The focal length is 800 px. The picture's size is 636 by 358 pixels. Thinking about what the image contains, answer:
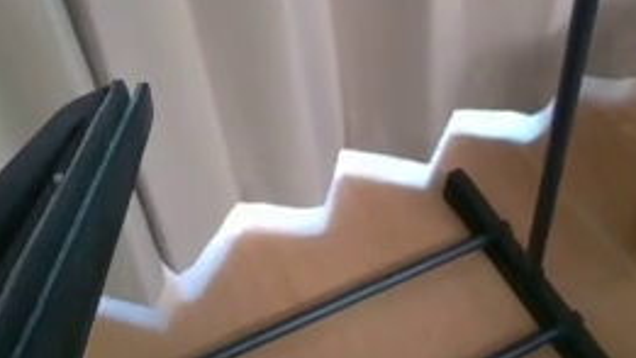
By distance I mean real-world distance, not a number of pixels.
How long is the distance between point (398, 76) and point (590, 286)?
15.08 inches

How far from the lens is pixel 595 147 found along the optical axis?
122.5 centimetres

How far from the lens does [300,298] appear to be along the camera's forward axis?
1.088m

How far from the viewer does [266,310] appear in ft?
3.546

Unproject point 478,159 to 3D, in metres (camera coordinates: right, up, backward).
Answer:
(0.251, 0.031, -1.224)

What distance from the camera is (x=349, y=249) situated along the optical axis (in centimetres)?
113.6

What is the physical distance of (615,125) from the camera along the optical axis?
1250mm

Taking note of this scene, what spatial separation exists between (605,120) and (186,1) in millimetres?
730

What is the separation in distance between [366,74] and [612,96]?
485 millimetres

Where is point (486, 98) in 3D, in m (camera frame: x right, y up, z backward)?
(0.262, 0.126, -1.216)

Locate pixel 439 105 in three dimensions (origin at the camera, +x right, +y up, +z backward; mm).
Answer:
(173, 104, -1111)

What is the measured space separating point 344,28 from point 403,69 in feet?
0.331

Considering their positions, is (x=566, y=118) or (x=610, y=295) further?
(x=610, y=295)

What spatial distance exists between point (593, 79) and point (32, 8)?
0.899 metres

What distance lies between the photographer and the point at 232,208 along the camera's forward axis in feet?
3.720

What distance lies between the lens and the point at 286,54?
920 millimetres

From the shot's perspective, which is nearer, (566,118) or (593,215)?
(566,118)

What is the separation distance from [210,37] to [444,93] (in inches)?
14.26

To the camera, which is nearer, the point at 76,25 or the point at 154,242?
the point at 76,25

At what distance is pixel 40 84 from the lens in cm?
80.2

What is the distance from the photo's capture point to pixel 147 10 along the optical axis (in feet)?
2.713
